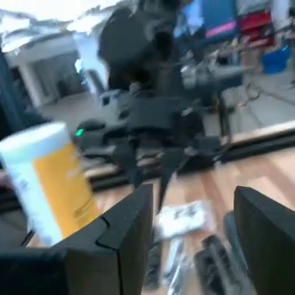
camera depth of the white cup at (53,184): 16.3 inches
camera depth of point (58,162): 16.4 inches
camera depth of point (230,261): 13.1 inches
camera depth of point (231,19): 33.2 inches
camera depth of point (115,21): 12.1 inches
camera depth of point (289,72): 205.6 inches
